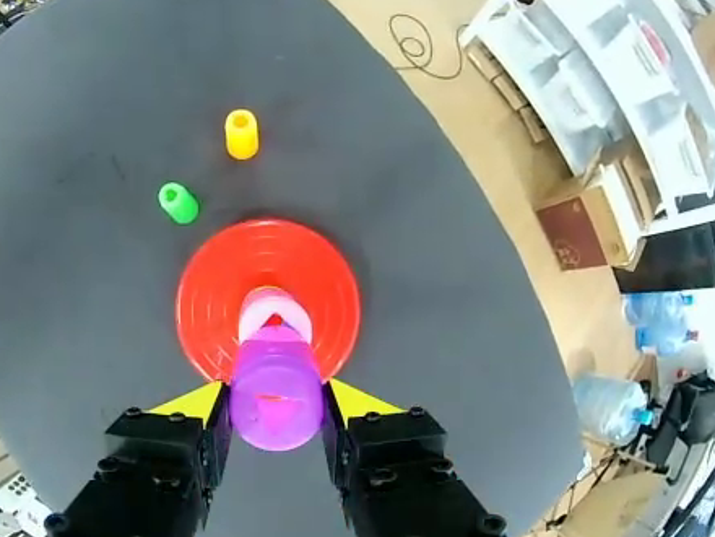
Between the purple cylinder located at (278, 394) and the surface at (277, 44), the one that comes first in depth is the purple cylinder located at (278, 394).
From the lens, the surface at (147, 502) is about 2 inches away.
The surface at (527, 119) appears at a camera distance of 54 inches.
